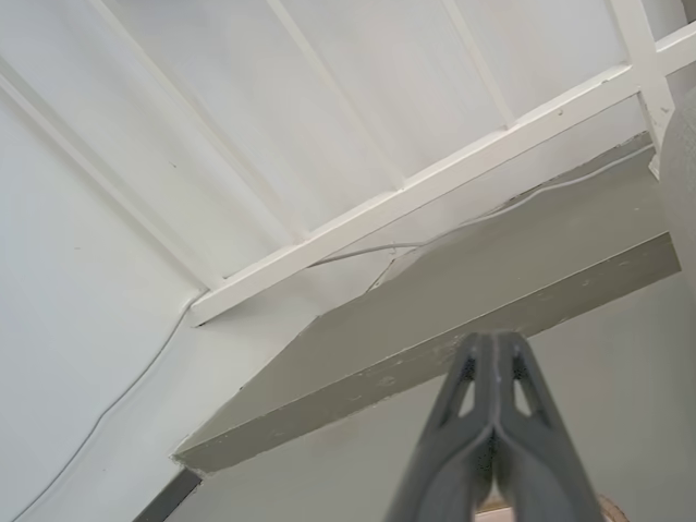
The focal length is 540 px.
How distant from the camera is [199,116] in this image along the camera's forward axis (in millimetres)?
864

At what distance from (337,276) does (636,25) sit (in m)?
0.73

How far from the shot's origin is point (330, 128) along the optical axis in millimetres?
1072

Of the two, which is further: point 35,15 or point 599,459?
point 35,15

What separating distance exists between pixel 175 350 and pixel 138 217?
0.812ft

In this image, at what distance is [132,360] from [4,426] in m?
0.20

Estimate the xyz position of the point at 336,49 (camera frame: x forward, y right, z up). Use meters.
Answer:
(1.014, -0.015, 0.377)

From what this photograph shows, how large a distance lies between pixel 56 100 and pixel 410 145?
57.4 centimetres

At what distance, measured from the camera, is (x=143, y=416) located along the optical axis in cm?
103.1

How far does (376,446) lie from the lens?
82.1 centimetres

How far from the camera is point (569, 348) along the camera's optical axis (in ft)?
2.33

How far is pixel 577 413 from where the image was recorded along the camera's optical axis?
61.3 centimetres

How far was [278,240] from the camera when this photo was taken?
109.7cm

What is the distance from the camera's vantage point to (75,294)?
3.183ft

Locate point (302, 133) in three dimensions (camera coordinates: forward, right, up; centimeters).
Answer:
(108.3, -7.9, 24.0)

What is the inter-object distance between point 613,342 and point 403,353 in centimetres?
32.9

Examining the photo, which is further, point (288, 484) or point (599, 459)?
point (288, 484)

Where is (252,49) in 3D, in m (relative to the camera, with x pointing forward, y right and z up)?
(1.023, -0.159, 0.368)

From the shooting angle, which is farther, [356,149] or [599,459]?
[356,149]

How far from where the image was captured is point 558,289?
2.403 ft

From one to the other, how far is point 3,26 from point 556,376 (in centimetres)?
93.4
